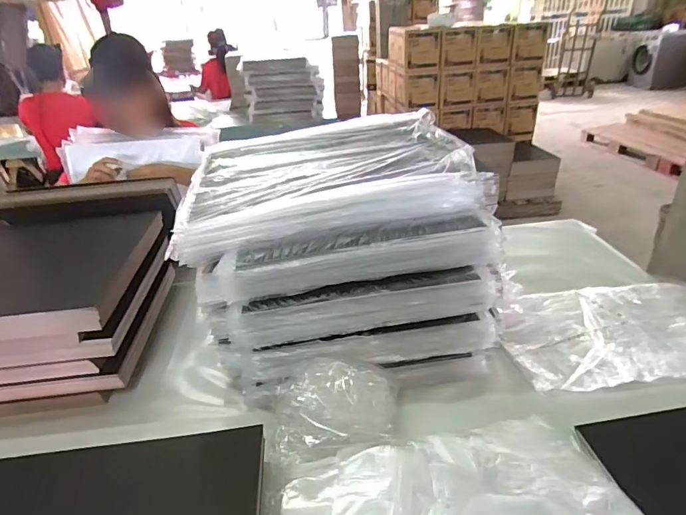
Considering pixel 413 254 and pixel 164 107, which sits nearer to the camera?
pixel 413 254

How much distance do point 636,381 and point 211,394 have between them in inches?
29.17

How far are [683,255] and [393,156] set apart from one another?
0.805 m

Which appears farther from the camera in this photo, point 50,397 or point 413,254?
point 50,397

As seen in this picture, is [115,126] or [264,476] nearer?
[264,476]

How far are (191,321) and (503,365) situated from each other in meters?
0.666

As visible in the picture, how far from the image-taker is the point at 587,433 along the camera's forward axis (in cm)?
65.4

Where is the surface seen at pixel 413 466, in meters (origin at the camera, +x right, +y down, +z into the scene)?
(0.095, 0.279, 0.589)

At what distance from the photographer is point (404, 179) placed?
0.748 m

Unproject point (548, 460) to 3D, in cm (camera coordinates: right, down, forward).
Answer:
(29.0, 28.6, 62.0)

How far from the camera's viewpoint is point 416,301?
719 millimetres

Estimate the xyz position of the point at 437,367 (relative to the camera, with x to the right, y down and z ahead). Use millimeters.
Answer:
(168, 196, 784)

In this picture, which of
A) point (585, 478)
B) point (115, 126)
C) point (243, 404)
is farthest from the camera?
point (115, 126)

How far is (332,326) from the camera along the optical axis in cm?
70.4

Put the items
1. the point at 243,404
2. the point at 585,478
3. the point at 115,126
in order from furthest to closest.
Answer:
the point at 115,126 → the point at 243,404 → the point at 585,478

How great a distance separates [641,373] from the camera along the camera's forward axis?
746 mm

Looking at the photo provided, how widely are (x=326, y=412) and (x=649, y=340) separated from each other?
61.5 cm

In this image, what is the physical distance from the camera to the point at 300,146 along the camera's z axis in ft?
3.222

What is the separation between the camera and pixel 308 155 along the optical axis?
93.7 centimetres

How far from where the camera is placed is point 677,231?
3.621ft

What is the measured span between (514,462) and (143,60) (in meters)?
1.521

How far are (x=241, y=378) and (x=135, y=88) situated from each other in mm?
1140

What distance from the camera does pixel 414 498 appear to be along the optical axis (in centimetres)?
57.2
